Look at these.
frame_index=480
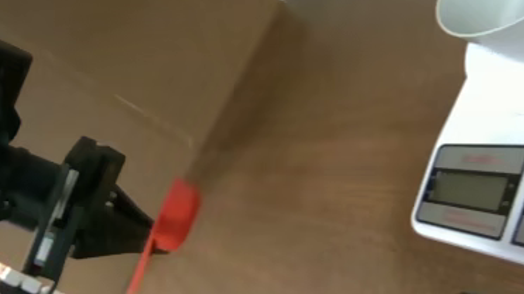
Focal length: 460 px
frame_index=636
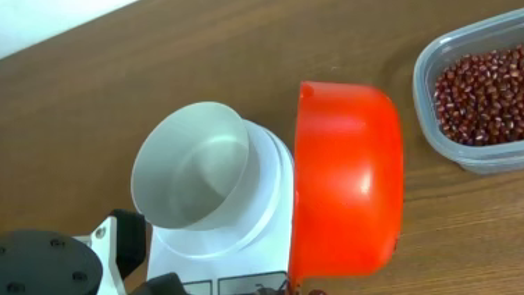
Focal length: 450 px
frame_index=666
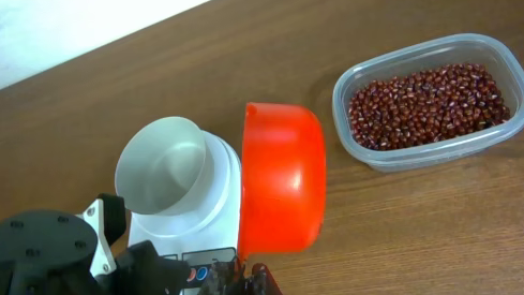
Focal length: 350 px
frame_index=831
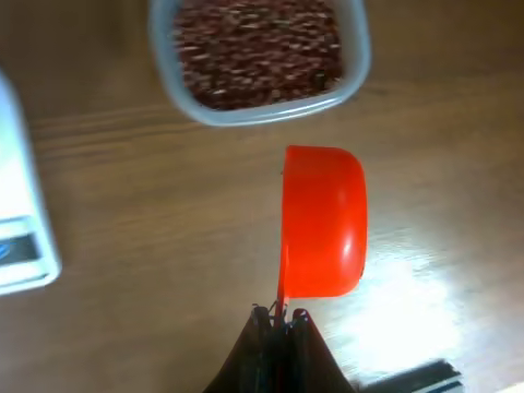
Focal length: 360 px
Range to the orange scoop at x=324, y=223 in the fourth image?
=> The depth is 10.6 cm.
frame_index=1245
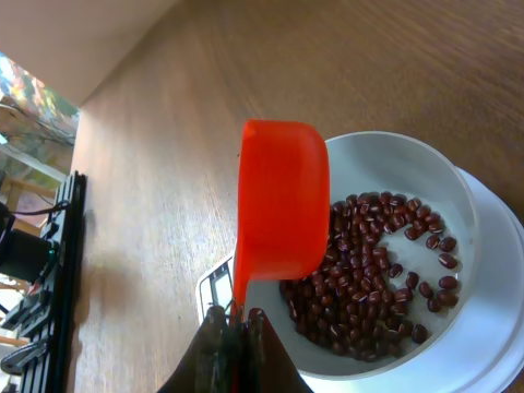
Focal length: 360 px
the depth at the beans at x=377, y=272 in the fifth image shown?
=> About 19.3 cm.
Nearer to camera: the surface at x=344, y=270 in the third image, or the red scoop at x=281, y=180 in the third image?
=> It looks like the red scoop at x=281, y=180 in the third image is nearer.
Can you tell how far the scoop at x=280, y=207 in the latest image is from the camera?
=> It's roughly 9.8 cm from the lens.
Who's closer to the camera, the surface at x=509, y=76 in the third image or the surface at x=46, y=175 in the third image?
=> The surface at x=509, y=76 in the third image is the nearer one.
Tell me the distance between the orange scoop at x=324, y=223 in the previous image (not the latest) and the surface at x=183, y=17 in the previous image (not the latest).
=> Around 24.0 cm, point to point.
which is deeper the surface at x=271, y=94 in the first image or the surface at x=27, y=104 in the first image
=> the surface at x=27, y=104 in the first image
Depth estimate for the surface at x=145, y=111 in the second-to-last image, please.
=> 33.0 cm from the camera.
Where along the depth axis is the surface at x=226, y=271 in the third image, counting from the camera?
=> 8.4 cm from the camera.
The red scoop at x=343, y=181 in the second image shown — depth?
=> It's roughly 9.7 cm from the lens.
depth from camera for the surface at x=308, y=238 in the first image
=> 44.2 cm.
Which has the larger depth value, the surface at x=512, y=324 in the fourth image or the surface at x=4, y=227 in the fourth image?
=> That's the surface at x=512, y=324 in the fourth image.
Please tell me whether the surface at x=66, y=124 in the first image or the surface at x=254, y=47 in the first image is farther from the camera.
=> The surface at x=254, y=47 in the first image is the farther one.
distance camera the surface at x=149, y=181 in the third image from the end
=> Somewhere near 42.4 cm.
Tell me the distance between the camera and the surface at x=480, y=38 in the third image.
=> The depth is 33.3 cm.
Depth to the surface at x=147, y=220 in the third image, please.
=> I'd say 41.2 cm.
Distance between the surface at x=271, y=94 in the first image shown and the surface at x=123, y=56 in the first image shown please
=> Estimated: 38.0 cm.
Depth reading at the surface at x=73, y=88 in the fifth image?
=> 88.6 cm or so.
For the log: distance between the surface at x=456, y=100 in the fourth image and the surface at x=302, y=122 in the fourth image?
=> About 17.6 cm.
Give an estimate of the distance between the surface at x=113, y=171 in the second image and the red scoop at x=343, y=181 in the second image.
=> Around 50.5 cm.
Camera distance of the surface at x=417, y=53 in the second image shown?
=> Close to 44.4 cm.
